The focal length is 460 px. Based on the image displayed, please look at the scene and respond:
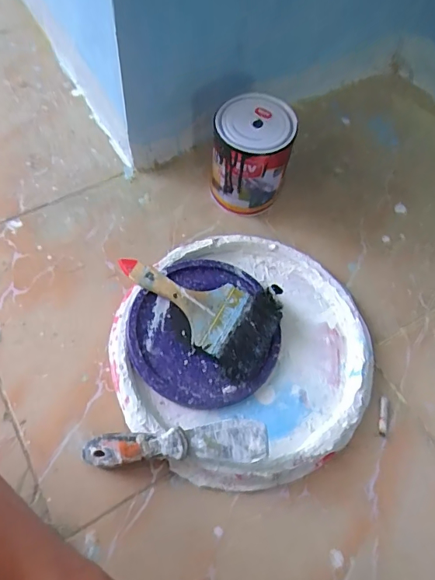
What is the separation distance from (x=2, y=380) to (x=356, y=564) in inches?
17.22

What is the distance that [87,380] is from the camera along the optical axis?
1.772 ft

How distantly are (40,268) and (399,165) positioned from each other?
575mm

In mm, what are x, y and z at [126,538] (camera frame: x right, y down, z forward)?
(-94, 256, 472)

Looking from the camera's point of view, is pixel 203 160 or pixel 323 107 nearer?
pixel 203 160

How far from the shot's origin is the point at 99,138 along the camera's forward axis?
735 mm

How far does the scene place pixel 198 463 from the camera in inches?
19.39

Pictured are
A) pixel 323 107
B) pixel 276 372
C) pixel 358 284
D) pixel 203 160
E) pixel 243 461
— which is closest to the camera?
pixel 243 461

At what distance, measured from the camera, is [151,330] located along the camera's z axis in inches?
21.69

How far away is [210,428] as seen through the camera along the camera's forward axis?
18.74 inches

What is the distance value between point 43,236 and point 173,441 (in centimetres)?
34.2

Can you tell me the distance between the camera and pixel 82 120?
0.745 m

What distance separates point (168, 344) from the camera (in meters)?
0.547

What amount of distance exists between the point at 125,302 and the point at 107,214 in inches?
6.51

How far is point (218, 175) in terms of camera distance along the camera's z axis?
2.037 ft

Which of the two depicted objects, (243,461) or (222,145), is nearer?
(243,461)

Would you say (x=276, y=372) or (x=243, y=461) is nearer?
(x=243, y=461)

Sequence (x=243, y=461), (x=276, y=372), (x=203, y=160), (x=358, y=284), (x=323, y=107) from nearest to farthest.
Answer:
(x=243, y=461) < (x=276, y=372) < (x=358, y=284) < (x=203, y=160) < (x=323, y=107)

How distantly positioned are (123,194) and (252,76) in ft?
0.876

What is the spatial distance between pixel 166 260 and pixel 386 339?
0.996ft

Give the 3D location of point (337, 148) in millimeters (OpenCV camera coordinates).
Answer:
(196, -230, 748)

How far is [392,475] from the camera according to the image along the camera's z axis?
1.687 ft

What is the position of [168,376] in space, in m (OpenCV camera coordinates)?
(-0.057, 0.101, 0.533)
